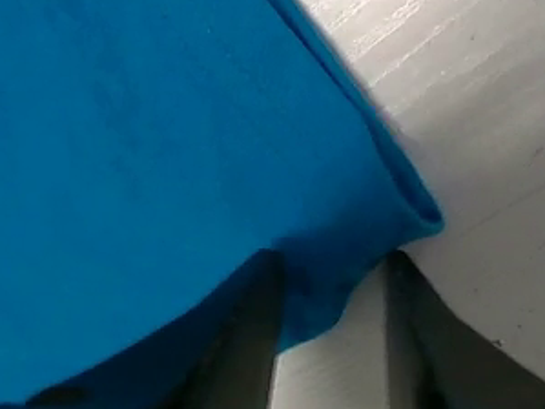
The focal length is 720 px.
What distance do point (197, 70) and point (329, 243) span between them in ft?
0.143

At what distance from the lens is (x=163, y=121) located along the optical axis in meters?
0.147

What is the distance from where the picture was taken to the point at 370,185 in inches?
5.50

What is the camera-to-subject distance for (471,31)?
4.95 inches

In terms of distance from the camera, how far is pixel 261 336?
0.119 meters

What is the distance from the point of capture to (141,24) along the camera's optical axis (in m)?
0.141

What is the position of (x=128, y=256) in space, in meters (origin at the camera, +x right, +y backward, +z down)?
(-0.031, -0.162, 0.011)

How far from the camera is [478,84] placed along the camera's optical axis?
129 millimetres

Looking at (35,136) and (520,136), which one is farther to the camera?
(35,136)

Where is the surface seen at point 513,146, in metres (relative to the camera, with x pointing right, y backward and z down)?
(0.046, -0.132, -0.011)

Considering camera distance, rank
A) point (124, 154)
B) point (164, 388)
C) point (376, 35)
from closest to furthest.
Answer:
point (164, 388) → point (376, 35) → point (124, 154)

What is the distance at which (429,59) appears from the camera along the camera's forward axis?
0.129 metres

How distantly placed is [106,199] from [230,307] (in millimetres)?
58

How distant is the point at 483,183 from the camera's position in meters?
0.136

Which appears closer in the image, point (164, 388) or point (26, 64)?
point (164, 388)

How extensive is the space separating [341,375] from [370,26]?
7.8 cm

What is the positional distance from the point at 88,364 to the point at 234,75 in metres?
0.081

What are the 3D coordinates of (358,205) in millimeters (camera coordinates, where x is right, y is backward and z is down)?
(17, -142, 0)

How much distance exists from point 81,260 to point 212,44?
0.195 feet

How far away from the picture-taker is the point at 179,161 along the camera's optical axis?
5.90 inches

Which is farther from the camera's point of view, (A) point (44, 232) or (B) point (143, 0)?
(A) point (44, 232)

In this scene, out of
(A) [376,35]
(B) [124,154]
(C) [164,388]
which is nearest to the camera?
(C) [164,388]
